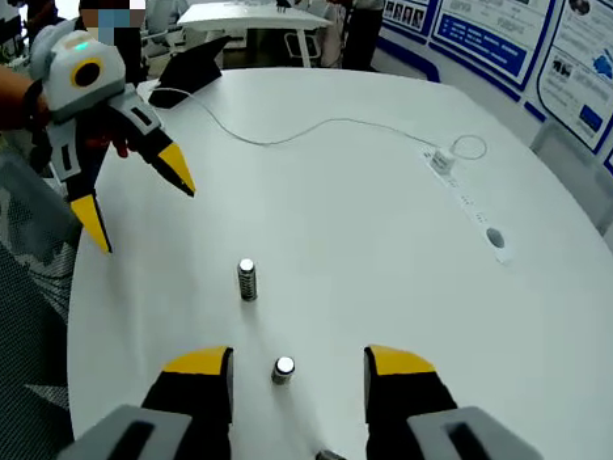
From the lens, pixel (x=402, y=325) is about 27 centimeters away.
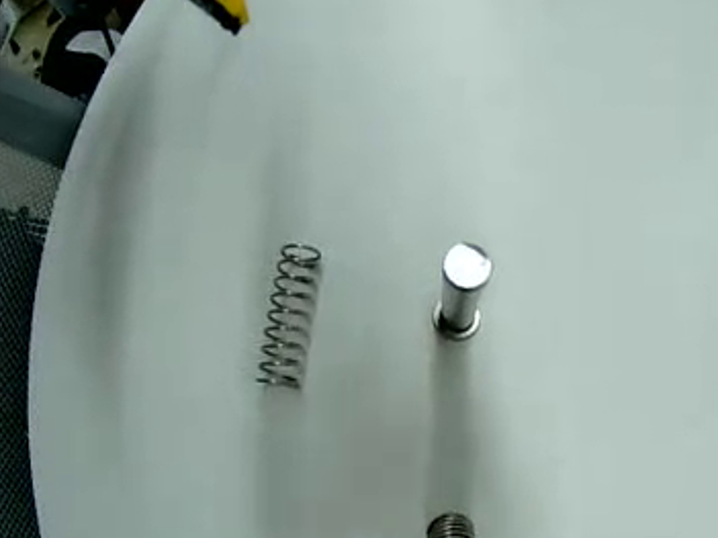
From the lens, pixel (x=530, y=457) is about 13 centimeters away.
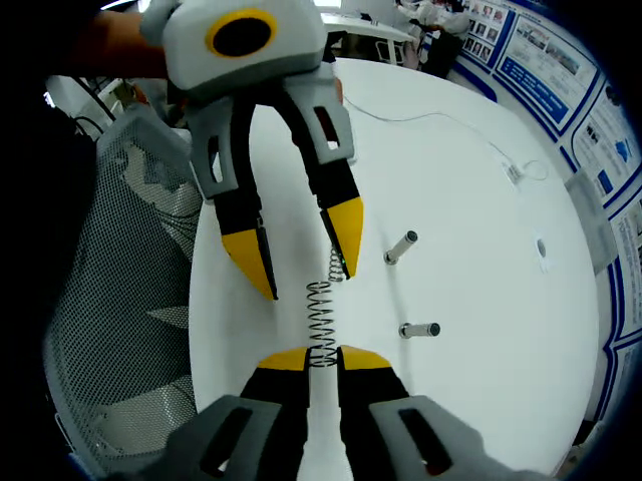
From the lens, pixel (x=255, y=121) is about 31 centimeters away.
